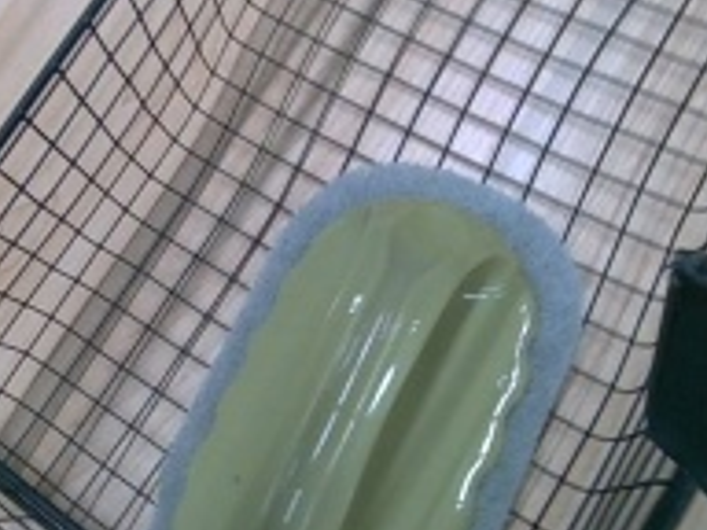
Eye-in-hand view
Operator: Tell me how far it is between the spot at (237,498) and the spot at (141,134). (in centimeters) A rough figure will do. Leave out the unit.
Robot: 12
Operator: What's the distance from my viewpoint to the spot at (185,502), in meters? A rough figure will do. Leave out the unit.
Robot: 0.18
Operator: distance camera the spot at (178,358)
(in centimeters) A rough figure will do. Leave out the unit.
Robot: 23
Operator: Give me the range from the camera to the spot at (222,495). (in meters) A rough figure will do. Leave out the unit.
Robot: 0.18
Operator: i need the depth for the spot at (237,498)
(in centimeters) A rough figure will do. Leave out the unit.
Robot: 18
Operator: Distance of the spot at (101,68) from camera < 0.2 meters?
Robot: no
